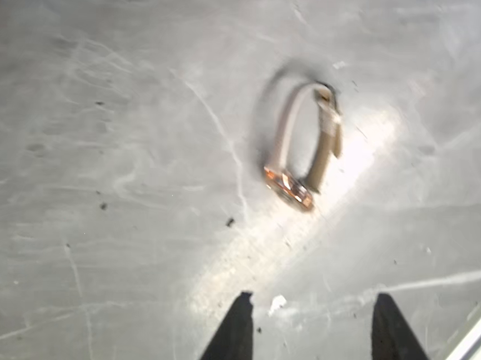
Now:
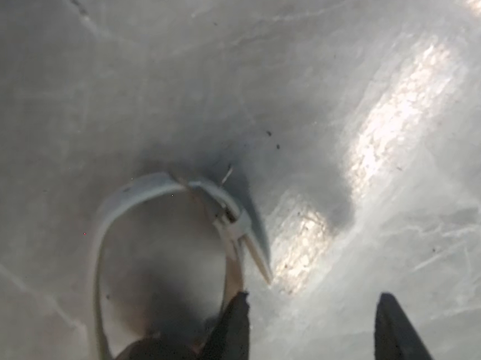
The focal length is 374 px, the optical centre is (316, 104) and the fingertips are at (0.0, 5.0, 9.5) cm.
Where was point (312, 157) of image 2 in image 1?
[368, 99]
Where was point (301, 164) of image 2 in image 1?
[362, 101]
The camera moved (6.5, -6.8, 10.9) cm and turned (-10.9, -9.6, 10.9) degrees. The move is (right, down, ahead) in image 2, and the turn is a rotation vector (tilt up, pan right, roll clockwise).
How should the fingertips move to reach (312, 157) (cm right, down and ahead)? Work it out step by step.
Match in image 1: (368, 99)
Lens distortion: small
Corrected for the turn = (368, 99) rotated by (10.9, 9.6, -10.9) degrees = (427, 9)
Parallax in y = 9 - 157 = -148 px
Pixels from centre = 9 - 104 = -95 px
Depth = (focal length * move down - pixels from centre * move ahead) / parallax = (374 * (-6.8) - (-95) * 10.9) / (-148) = (-2543.2 - (-1035.5)) / (-148) = -1507.7 / (-148) = 10.2 cm
Right of the camera = (x - centre x) * depth / focal length = (312 - 316) * 10.2 / 374 = -0.1 cm
Down from the camera = (y - centre y) * depth / focal length = (157 - 104) * 10.2 / 374 = 1.4 cm
Offset = (right, down, depth) - fingertips = (-0.1, 1.4, 10.2) - (0.0, 5.0, 9.5) = (-0.1, -3.6, 0.7) cm
Between the fingers? no
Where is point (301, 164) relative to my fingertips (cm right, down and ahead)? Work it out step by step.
Match in image 1: (362, 101)
Lens distortion: small
Corrected for the turn = (362, 101) rotated by (10.9, 9.6, -10.9) degrees = (421, 12)
Parallax in y = 12 - 164 = -152 px
Pixels from centre = 12 - 104 = -92 px
Depth = (focal length * move down - pixels from centre * move ahead) / parallax = (374 * (-6.8) - (-92) * 10.9) / (-152) = (-2543.2 - (-1002.8)) / (-152) = -1540.4 / (-152) = 10.1 cm
Right of the camera = (x - centre x) * depth / focal length = (301 - 316) * 10.1 / 374 = -0.4 cm
Down from the camera = (y - centre y) * depth / focal length = (164 - 104) * 10.1 / 374 = 1.6 cm
Offset = (right, down, depth) - fingertips = (-0.4, 1.6, 10.1) - (0.0, 5.0, 9.5) = (-0.4, -3.4, 0.6) cm
Between the fingers? no
